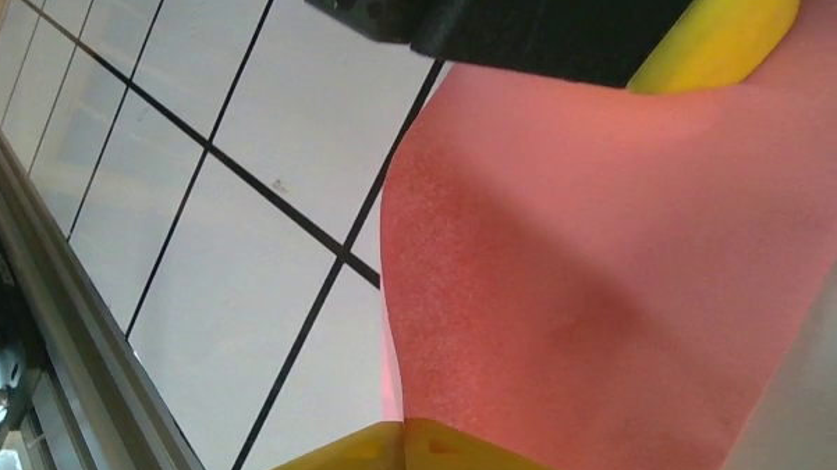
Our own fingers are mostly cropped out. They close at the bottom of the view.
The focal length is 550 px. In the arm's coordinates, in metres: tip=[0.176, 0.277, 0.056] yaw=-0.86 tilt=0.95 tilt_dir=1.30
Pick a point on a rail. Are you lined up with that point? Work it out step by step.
Rail: pixel (78, 353)
Going straight down, the gripper lands at: (523, 436)
Offset right in the image ≈ -0.247 m
Offset up in the image ≈ 0.037 m
Image right, in the arm's axes = (cos(yaw), sin(yaw)) = (cos(-0.86), sin(-0.86)) = (0.652, -0.758)
Image up, in the arm's axes = (-sin(yaw), cos(yaw)) = (0.758, 0.652)
Move = offset right × image right + offset up × image up = -0.247 × (0.652, -0.758) + 0.037 × (0.758, 0.652) = (-0.133, 0.211) m
New position = tip + move = (0.176, 0.277) + (-0.133, 0.211) = (0.043, 0.488) m
Distance to move = √((-0.133)² + 0.211²) = 0.249 m
Lined up (within 0.02 m)? 0.249 ≥ 0.02, so no
